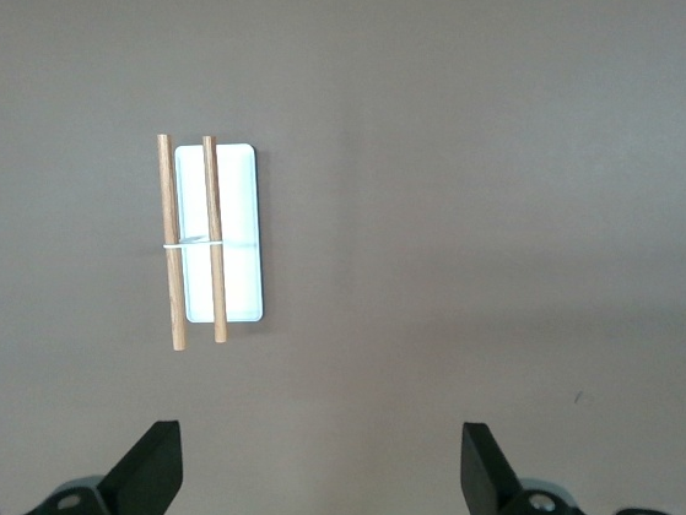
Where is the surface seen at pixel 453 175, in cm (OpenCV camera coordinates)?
(14.8, -10.9, 63.9)

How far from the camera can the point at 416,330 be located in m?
0.66

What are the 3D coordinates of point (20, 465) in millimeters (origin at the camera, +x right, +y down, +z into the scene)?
(-478, 308, 697)

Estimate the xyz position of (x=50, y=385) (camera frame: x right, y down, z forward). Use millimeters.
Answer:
(-422, 186, 684)

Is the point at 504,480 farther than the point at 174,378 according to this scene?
No

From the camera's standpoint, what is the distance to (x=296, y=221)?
651 millimetres

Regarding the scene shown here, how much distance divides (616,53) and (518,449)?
1.828ft

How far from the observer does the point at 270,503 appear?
692mm

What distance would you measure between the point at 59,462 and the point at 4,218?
0.36 m

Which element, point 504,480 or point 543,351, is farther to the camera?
point 543,351

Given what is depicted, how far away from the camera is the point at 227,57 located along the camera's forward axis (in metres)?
0.63

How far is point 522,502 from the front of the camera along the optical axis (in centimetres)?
10.6

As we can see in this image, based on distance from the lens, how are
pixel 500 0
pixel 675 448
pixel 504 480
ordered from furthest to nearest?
pixel 675 448 → pixel 500 0 → pixel 504 480

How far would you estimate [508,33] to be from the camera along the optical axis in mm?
619

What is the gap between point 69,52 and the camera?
0.64 metres

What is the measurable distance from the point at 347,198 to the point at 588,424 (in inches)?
18.59

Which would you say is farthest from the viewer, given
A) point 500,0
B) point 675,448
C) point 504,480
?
point 675,448

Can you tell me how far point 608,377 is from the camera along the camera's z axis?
65.8 cm

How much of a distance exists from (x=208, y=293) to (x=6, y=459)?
0.40 metres

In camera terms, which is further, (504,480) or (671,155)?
(671,155)

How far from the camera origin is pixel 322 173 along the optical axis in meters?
0.64

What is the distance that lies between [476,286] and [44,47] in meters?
0.66

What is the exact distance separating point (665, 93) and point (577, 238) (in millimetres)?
218
